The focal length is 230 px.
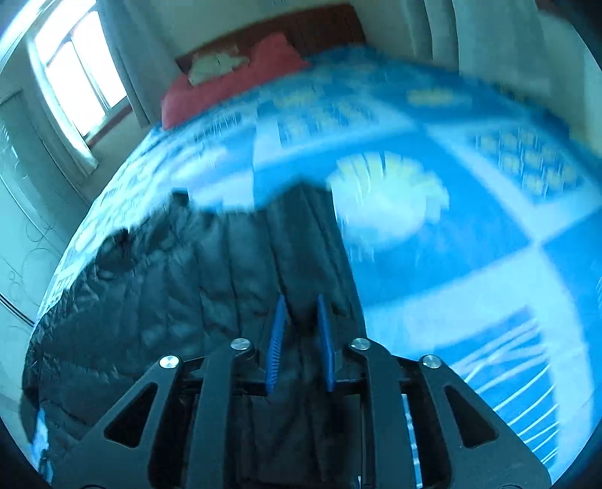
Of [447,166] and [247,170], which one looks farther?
[247,170]

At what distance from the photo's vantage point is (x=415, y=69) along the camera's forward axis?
1.659ft

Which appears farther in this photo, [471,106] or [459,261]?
[471,106]

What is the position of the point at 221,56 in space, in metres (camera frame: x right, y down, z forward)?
(-0.415, -0.966, 0.842)

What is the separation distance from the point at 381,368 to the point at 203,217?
0.819 ft

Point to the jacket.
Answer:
[187, 278]

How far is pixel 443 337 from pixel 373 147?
0.246 metres

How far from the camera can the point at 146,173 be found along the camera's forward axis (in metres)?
0.555

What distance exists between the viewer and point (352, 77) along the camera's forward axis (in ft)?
1.814

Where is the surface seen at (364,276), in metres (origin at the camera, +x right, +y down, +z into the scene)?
(0.049, 0.025, 0.175)

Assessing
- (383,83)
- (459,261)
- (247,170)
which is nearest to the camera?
(459,261)

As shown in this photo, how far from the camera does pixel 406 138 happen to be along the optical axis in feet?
0.893

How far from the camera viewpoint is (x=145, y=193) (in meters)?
0.447

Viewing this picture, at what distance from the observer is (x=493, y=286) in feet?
0.425

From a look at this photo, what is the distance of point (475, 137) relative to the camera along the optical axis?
0.773ft

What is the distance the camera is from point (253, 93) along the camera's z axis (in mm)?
748

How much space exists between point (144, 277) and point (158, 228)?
0.074 meters

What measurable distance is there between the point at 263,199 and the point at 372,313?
18.4 centimetres
